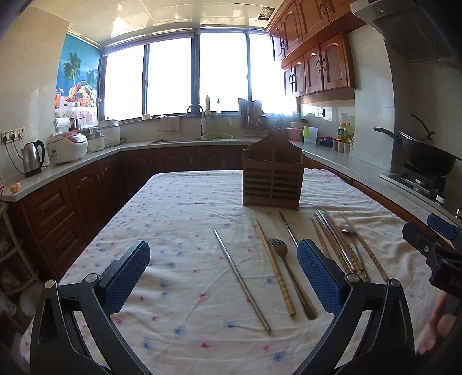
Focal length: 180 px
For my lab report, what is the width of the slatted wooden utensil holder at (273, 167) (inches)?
5.6 in.
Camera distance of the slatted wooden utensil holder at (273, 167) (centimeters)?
39.0 cm.
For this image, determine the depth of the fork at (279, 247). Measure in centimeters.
27.6 cm.
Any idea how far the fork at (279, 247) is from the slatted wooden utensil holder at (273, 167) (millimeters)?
188 mm.
